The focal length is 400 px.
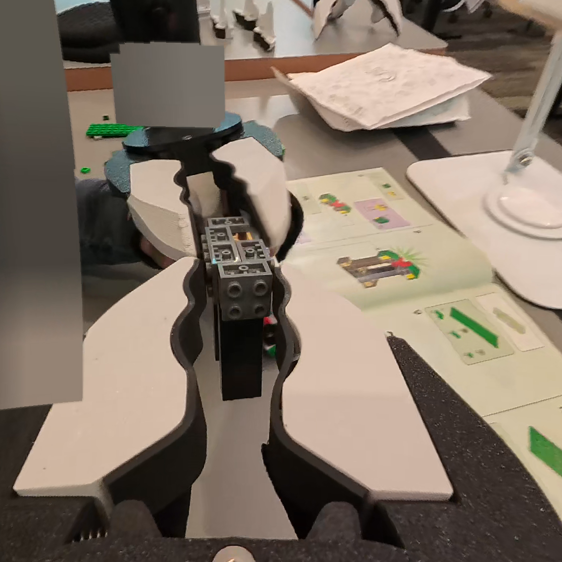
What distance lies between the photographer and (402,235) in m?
0.380

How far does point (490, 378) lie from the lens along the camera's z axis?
0.289 m

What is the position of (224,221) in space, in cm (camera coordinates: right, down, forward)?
(-2.4, -2.3, 15.9)

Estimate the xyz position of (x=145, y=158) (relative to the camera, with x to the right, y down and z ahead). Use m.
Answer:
(-0.077, -0.068, 0.219)

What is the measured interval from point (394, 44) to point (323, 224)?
1.588 feet

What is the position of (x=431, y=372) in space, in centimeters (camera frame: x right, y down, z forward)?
(3.1, 2.0, 8.7)

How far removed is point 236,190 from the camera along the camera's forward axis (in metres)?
0.182

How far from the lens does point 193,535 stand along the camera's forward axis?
0.203 metres

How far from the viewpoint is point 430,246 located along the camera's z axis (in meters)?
0.365

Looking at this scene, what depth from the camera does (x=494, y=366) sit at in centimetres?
29.6

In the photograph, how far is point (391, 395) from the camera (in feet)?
0.265

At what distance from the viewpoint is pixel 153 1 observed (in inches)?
8.03

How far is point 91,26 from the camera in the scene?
580 mm
